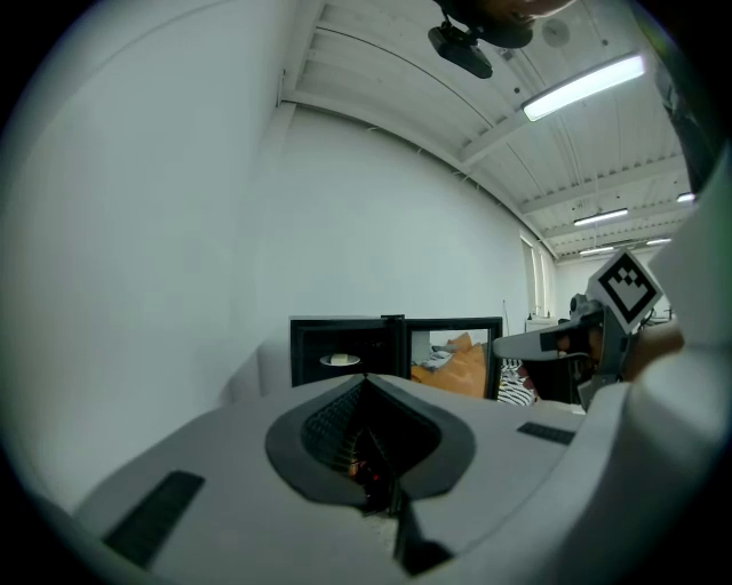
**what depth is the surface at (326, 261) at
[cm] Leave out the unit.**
107.2

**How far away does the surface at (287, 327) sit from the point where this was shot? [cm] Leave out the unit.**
93.7

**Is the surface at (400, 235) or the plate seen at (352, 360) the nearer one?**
plate seen at (352, 360)

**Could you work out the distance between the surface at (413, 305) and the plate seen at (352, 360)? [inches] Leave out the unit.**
32.5

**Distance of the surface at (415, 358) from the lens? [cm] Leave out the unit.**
59.5

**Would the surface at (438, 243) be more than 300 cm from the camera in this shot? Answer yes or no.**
no

